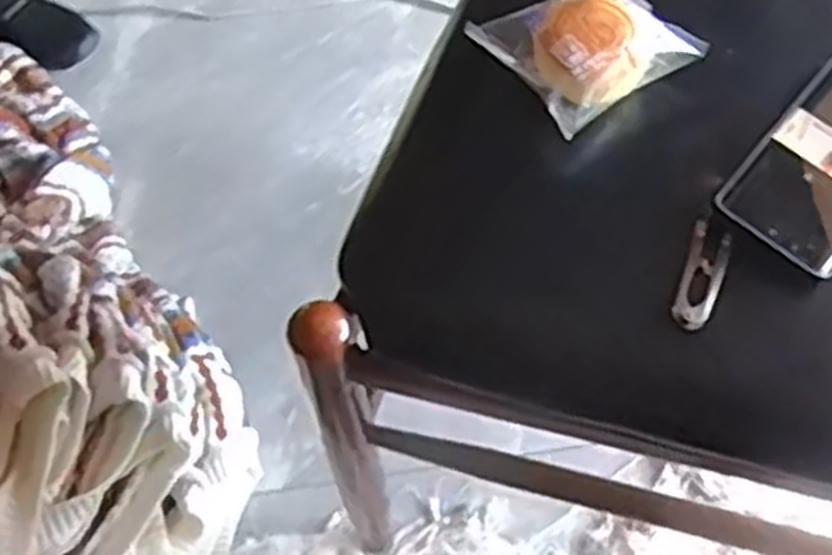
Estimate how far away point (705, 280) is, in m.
0.55
